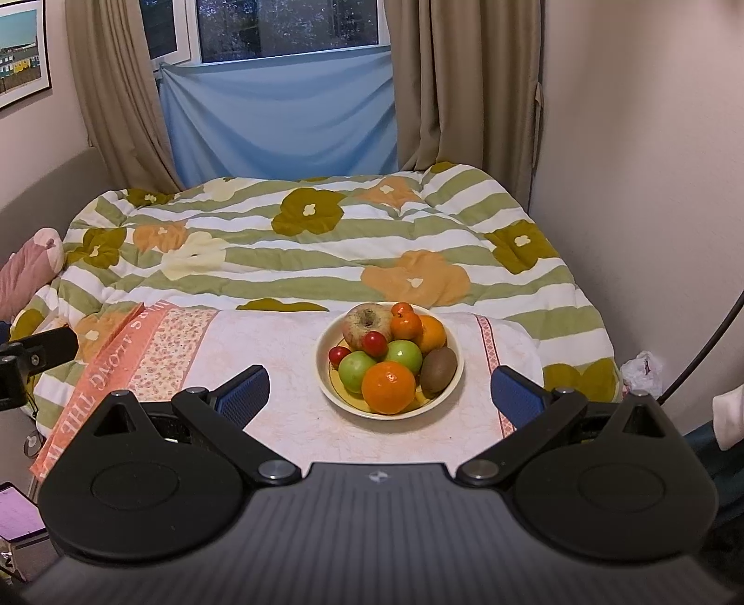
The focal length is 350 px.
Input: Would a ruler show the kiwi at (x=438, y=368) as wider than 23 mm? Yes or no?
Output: yes
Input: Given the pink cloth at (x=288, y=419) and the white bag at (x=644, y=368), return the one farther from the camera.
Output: white bag
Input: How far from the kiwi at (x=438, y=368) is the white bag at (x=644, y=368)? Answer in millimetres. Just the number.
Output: 706
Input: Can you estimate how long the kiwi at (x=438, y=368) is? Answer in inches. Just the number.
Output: 2.5
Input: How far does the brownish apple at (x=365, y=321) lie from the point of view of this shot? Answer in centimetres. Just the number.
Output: 45.8
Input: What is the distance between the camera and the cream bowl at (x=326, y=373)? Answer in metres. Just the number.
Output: 0.456
